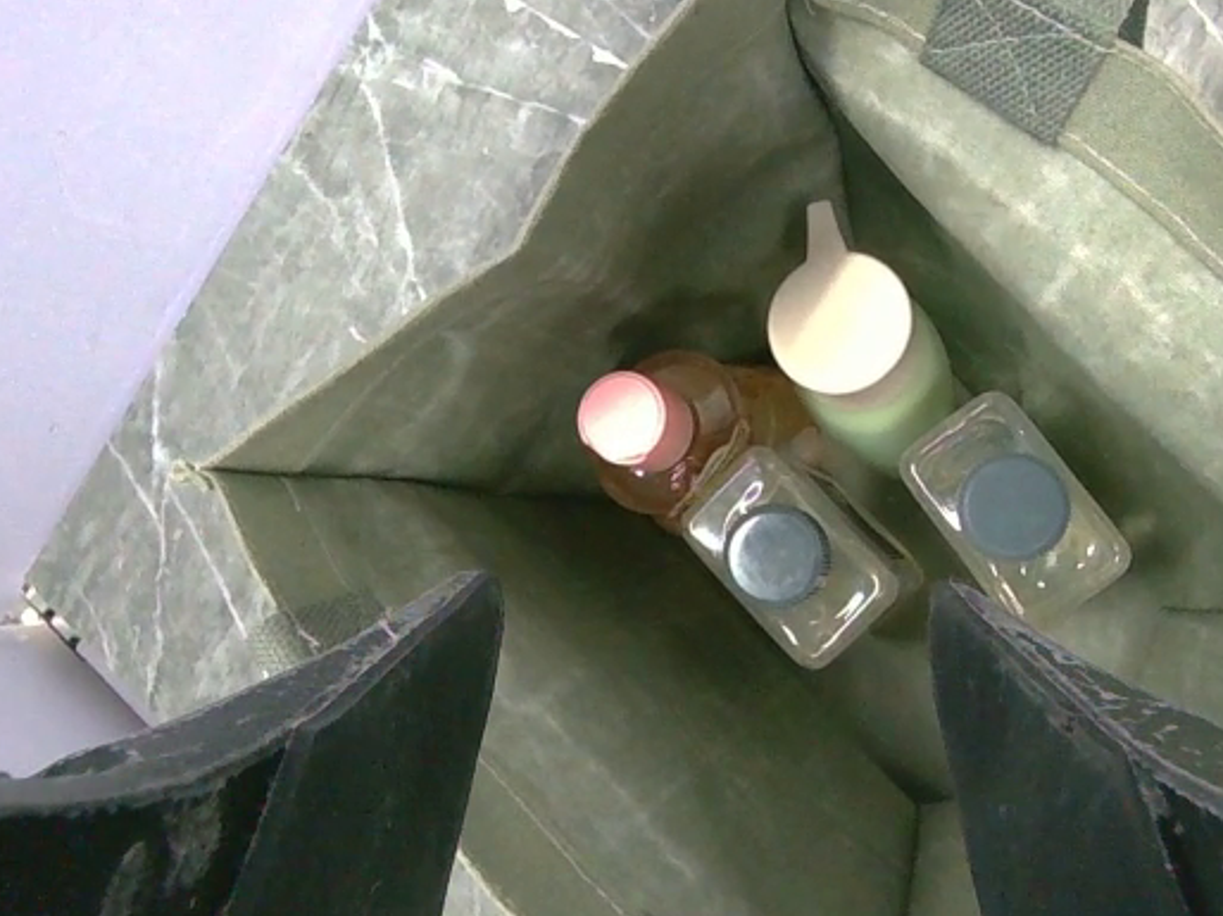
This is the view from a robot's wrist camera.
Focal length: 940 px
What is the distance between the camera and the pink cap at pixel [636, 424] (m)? around 0.303 metres
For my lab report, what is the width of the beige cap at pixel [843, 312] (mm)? around 45 millimetres
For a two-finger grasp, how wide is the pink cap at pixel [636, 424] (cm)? around 3.8 centimetres
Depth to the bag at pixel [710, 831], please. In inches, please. around 11.1 inches
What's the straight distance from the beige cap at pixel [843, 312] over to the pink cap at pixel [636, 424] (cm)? around 7.7 centimetres
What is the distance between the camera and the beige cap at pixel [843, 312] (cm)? around 30.7 centimetres
